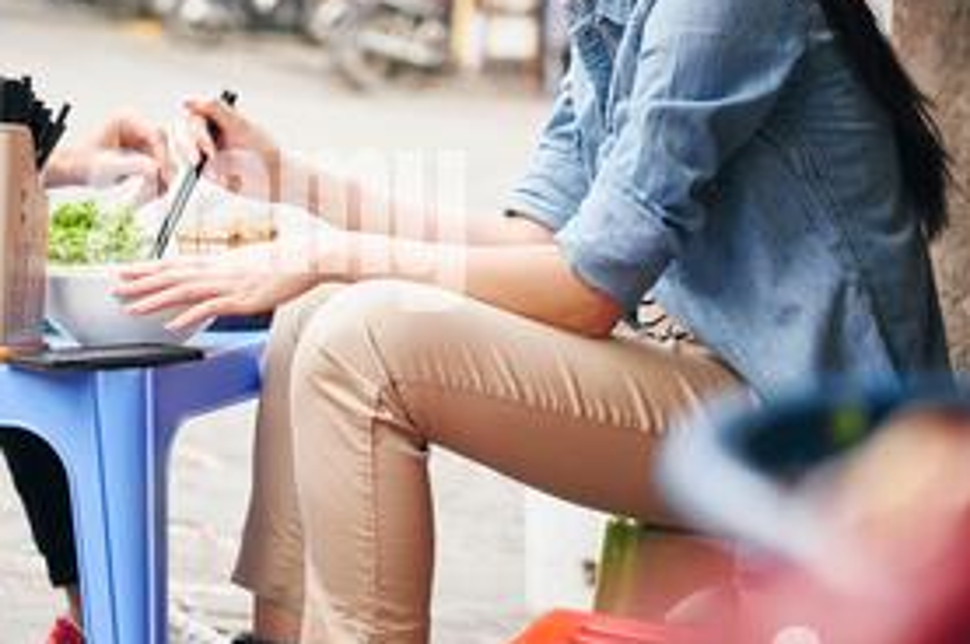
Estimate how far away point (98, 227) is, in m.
2.927
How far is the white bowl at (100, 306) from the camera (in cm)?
279.3
